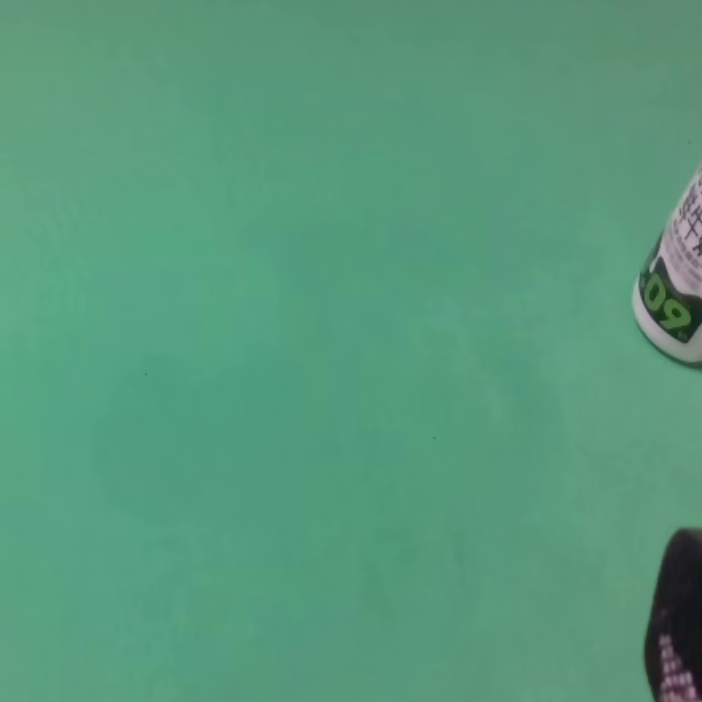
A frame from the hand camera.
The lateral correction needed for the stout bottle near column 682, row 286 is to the right.
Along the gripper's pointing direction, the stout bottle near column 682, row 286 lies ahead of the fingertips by 10.0 in.
